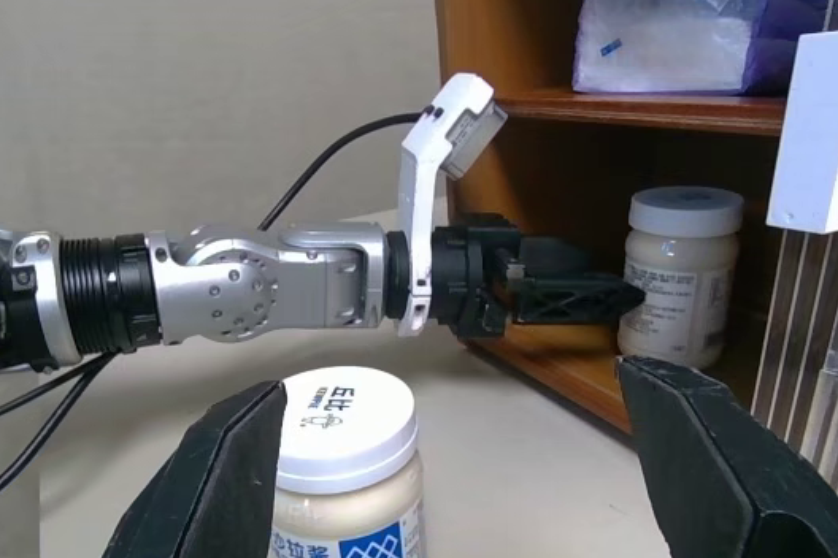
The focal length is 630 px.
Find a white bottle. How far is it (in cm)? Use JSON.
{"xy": [683, 241], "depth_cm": 29.4}
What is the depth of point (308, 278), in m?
0.295
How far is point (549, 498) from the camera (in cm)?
26.8
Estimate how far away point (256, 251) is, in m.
0.283
